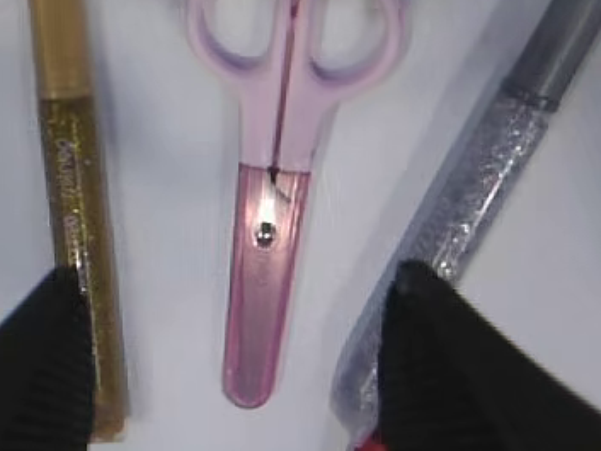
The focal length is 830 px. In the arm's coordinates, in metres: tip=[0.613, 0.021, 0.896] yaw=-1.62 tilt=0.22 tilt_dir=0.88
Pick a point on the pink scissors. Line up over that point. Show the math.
Pink scissors: pixel (290, 94)
Spot straight below the gripper: (289, 104)
Offset right in the picture ≈ 0.001 m
Offset up in the picture ≈ 0.003 m
Picture right, in the arm's axes = (cos(yaw), sin(yaw)) = (cos(-1.62), sin(-1.62)) = (-0.049, -0.999)
Picture up, in the arm's axes = (-sin(yaw), cos(yaw)) = (0.999, -0.049)
Move = offset right × picture right + offset up × picture up = 0.001 × (-0.049, -0.999) + 0.003 × (0.999, -0.049) = (0.003, -0.001) m
Goal = tip + move = (0.613, 0.021) + (0.003, -0.001) = (0.616, 0.020) m
Distance to move = √(0.003² + (-0.001)²) = 0.003 m
Lined up before moving (within 0.02 m)? 0.003 < 0.02, so yes
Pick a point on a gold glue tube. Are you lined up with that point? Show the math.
Gold glue tube: pixel (74, 179)
Spot straight below the gripper: (289, 104)
Offset right in the picture ≈ -0.054 m
Offset up in the picture ≈ -0.020 m
Picture right, in the arm's axes = (cos(yaw), sin(yaw)) = (cos(-1.62), sin(-1.62)) = (-0.049, -0.999)
Picture up, in the arm's axes = (-sin(yaw), cos(yaw)) = (0.999, -0.049)
Move = offset right × picture right + offset up × picture up = -0.054 × (-0.049, -0.999) + (-0.020) × (0.999, -0.049) = (-0.017, 0.055) m
Goal = tip + move = (0.613, 0.021) + (-0.017, 0.055) = (0.596, 0.076) m
Distance to move = √((-0.017)² + 0.055²) = 0.058 m
Lined up (within 0.02 m)? 0.058 ≥ 0.02, so no
